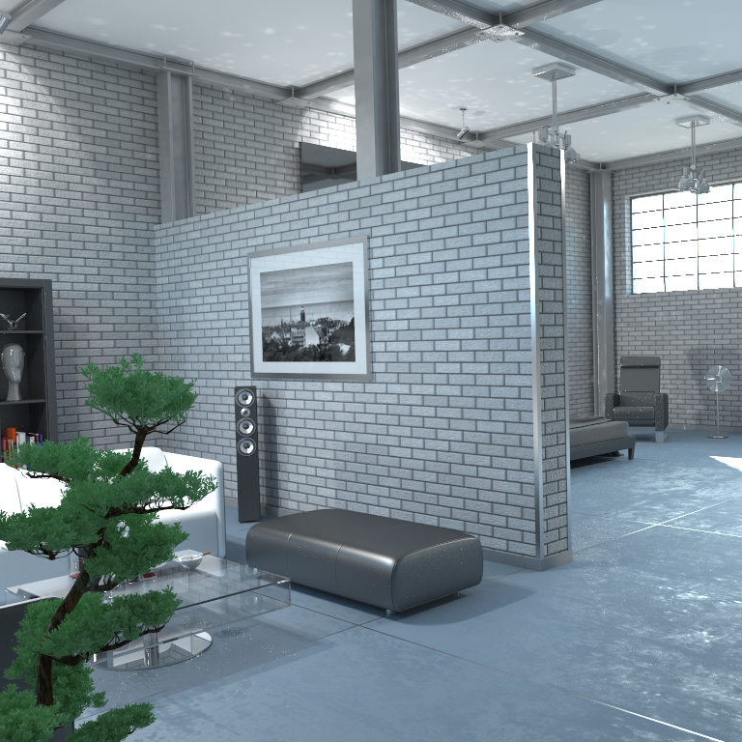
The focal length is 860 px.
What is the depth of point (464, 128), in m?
9.729
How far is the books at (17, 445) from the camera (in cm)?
669.3
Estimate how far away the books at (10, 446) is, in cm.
665.3
